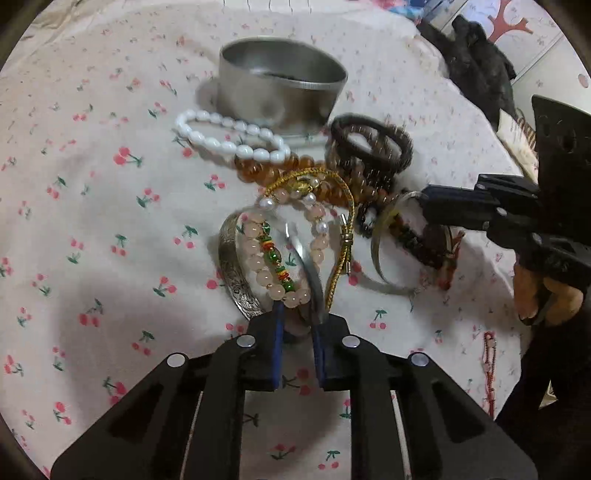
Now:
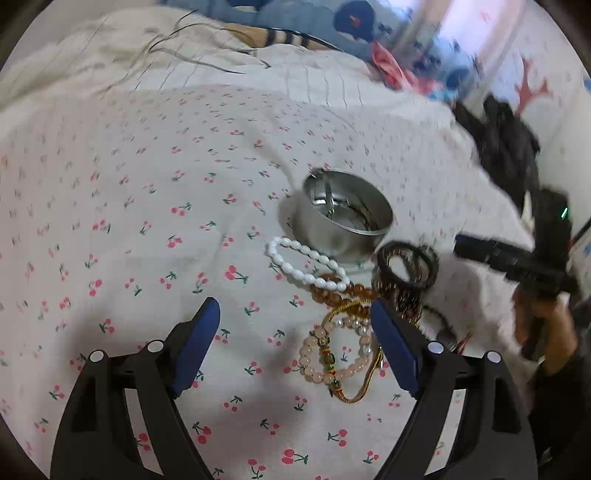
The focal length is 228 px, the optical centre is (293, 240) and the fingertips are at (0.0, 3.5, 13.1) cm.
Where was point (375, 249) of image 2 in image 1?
[327, 120]
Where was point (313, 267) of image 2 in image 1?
[237, 138]
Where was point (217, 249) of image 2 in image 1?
[105, 131]
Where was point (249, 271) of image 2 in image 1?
[145, 150]
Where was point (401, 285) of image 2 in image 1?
[366, 158]
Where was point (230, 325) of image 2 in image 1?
[124, 226]
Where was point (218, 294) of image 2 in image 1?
[106, 186]
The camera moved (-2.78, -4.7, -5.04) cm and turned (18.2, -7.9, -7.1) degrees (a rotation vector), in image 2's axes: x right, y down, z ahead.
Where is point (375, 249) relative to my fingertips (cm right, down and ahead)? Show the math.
Same point in image 1: (327, 120)
Lens distortion: too large to triangulate
Depth ≈ 22.5 cm
Right of the camera ≈ 8.5 cm
Down from the camera ≈ 0.8 cm
From the fingertips = (right, down, depth) − fingertips = (8.5, 0.8, 22.5) − (0.0, 3.5, 13.1) = (8.5, -2.7, 9.4) cm
Between the fingers? no
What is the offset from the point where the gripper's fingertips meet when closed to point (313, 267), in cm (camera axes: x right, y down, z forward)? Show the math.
Same point in image 1: (237, 138)
Lens distortion: too large to triangulate
Depth ≈ 20.1 cm
Right of the camera = (x − centre x) × depth ÷ focal length = (313 − 293) × 20.1 ÷ 228 = 1.8 cm
Down from the camera = (y − centre y) × depth ÷ focal length = (267 − 240) × 20.1 ÷ 228 = 2.4 cm
From the fingertips = (right, down, depth) − fingertips = (1.8, 2.4, 20.1) − (0.0, 3.5, 13.1) = (1.8, -1.1, 7.0) cm
Between the fingers? no
